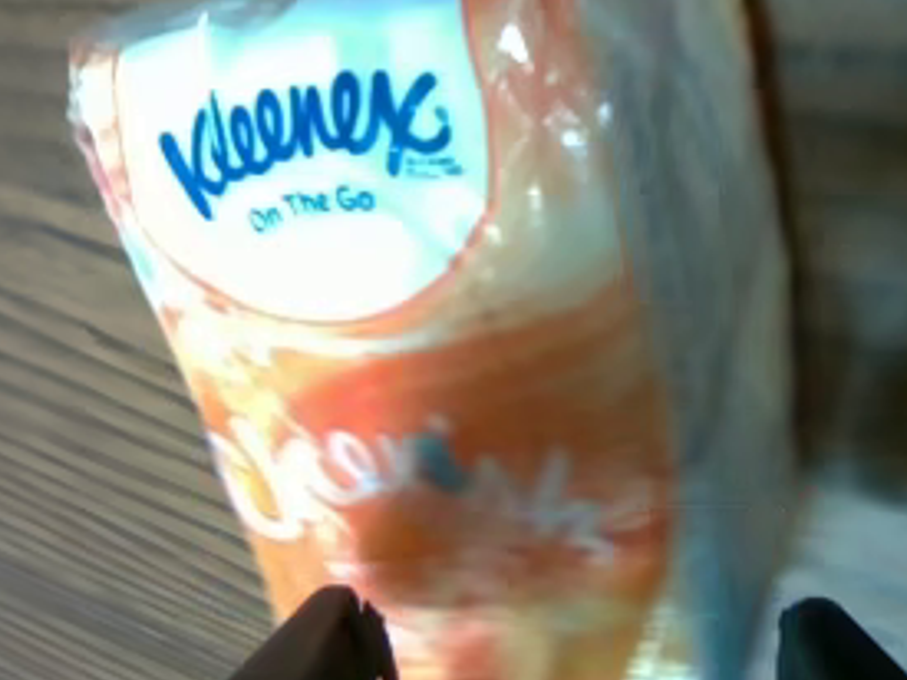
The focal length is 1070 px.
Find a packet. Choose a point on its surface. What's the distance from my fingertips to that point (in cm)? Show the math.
Where the fingertips would meet: pixel (601, 649), depth ≈ 9.5 cm
Packet: pixel (420, 140), depth ≈ 7.4 cm
Forward = object depth - fingertip depth = 7.4 - 9.5 = -2.1 cm
Right of the fingertips ≈ -1.3 cm
Down from the fingertips ≈ -4.3 cm
Straight-line distance = √(forward² + right² + down²) = √((-2.1)² + (-1.3)² + (-4.3)²) = 5.0 cm
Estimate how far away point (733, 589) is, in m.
0.088
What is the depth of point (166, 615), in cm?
16.3
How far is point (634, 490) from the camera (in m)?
0.083
